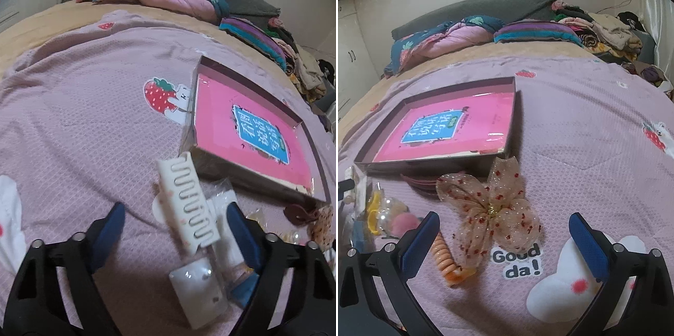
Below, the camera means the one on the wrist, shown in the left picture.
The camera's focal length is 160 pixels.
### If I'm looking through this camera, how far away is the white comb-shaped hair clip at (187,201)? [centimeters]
10.8

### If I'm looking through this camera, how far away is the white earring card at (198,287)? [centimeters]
10.8

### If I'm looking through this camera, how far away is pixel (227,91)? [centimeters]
26.2

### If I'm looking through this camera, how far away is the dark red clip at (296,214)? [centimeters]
15.9

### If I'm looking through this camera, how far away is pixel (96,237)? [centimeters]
7.2

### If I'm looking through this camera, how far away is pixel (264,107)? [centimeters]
28.6

